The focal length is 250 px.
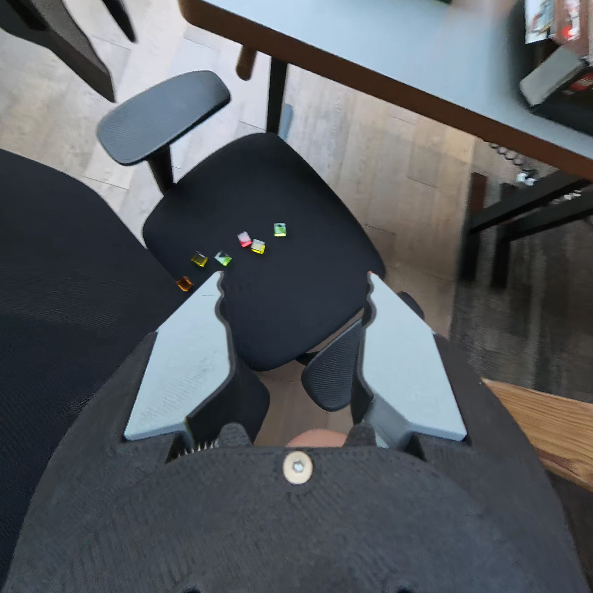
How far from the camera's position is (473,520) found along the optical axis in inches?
1.70

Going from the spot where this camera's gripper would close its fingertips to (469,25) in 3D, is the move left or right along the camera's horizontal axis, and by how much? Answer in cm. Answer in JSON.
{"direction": "right", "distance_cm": 26.0}

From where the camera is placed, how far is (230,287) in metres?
0.59

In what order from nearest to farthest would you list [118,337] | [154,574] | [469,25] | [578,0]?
[154,574] → [118,337] → [578,0] → [469,25]

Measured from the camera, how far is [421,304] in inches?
45.64

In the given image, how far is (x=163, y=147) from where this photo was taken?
0.44 metres

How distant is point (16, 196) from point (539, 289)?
1.86 metres

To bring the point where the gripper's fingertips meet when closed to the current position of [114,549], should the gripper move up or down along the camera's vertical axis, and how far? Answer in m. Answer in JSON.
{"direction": "down", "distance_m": 0.054}

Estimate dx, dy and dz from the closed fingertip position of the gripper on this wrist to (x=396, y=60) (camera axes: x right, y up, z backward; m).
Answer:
(0.137, 0.309, -0.188)

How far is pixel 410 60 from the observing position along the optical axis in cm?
34.5

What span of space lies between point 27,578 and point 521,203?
55.03 inches

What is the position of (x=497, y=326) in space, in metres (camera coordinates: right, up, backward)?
(0.986, -0.149, -1.222)

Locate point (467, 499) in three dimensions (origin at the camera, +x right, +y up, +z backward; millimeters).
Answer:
(31, -37, -46)

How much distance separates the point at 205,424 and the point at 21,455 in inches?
7.22

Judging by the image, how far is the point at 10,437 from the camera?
0.15 m

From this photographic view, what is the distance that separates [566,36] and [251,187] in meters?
0.53

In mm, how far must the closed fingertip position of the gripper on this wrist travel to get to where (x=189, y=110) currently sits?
465

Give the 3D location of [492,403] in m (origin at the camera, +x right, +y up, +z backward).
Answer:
(0.052, -0.029, -0.067)

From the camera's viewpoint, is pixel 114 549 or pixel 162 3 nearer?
pixel 114 549

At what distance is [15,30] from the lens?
0.17 m

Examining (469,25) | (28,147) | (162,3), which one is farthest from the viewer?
(162,3)

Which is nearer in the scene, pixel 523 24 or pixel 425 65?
pixel 425 65

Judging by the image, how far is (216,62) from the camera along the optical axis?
1.12 metres

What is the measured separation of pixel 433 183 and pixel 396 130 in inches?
12.68

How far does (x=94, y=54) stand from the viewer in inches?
7.34

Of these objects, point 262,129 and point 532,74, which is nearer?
point 532,74

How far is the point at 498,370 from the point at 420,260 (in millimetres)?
649
